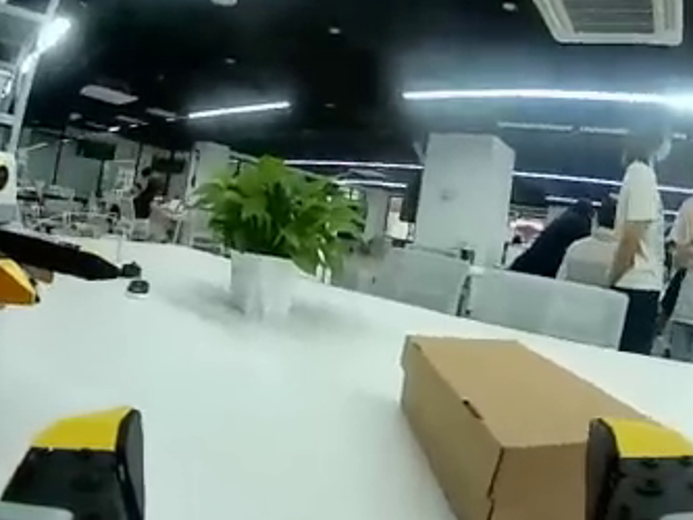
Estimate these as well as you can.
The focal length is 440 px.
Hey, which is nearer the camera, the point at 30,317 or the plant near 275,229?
point at 30,317
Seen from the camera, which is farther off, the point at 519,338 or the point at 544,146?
point at 544,146
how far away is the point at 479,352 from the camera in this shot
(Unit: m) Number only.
0.460
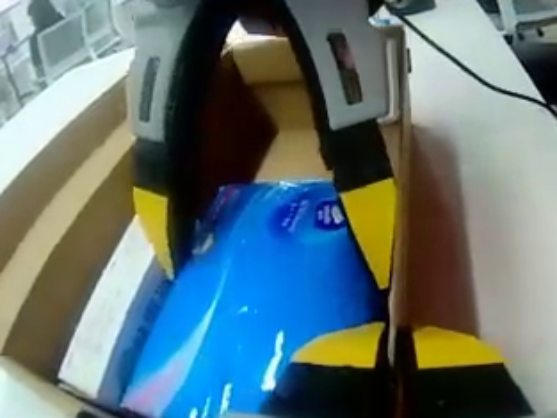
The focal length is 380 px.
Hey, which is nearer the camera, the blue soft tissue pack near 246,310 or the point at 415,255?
blue soft tissue pack near 246,310
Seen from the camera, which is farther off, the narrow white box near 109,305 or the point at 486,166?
point at 486,166
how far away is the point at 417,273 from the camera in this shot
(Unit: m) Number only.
0.199
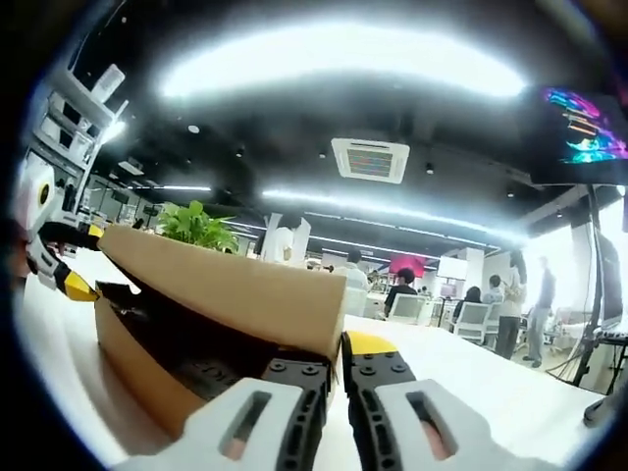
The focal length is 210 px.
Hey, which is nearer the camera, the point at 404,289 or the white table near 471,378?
white table near 471,378
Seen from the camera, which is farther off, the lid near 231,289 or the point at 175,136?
point at 175,136
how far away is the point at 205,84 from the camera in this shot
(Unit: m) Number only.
1.599
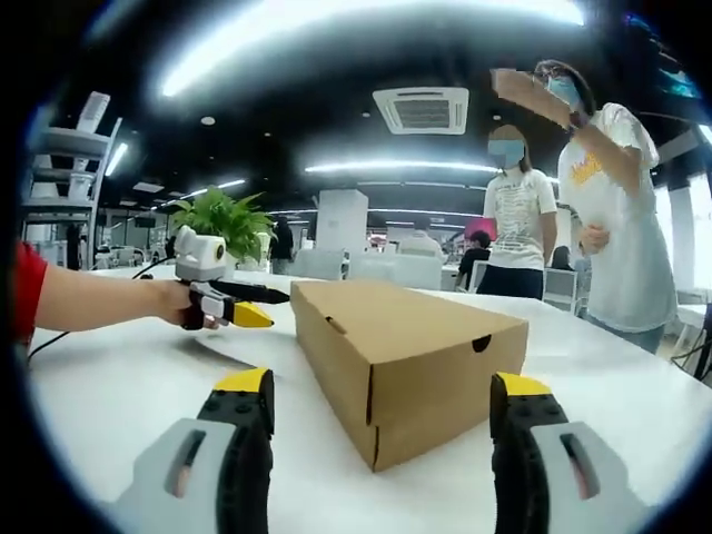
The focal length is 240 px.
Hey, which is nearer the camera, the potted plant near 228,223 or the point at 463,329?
point at 463,329
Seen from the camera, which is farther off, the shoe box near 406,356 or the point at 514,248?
point at 514,248
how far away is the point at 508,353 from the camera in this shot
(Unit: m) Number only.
0.157
